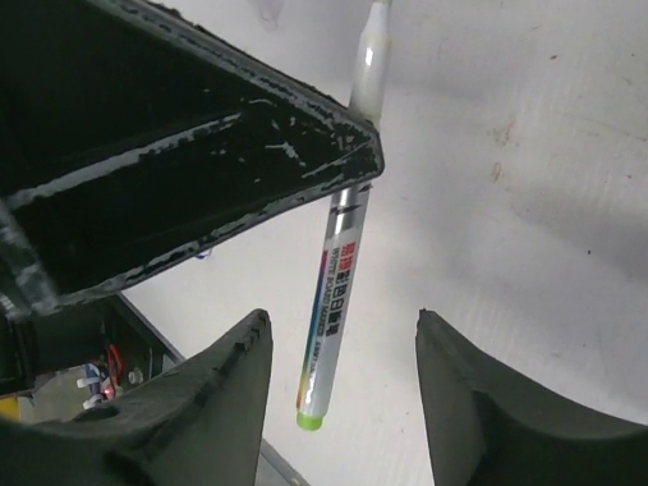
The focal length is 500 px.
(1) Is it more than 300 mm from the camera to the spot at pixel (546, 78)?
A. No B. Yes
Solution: A
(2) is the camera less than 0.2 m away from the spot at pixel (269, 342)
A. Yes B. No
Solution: A
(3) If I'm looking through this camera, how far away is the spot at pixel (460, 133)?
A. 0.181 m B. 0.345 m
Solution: A
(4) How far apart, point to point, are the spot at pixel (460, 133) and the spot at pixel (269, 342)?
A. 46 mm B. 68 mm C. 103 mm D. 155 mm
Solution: C
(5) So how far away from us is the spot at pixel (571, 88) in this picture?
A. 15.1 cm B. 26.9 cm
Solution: A
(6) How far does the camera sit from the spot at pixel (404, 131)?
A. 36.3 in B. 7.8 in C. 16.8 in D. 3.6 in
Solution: B
